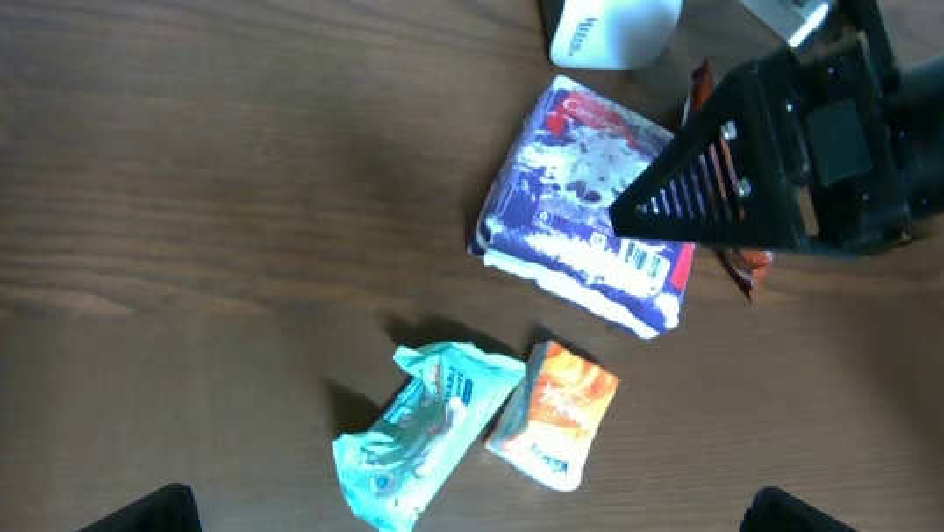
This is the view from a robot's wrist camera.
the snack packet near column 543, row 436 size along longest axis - 3 inches
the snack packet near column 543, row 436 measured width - 2 inches
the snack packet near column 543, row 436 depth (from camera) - 13 inches
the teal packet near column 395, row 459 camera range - 12 inches
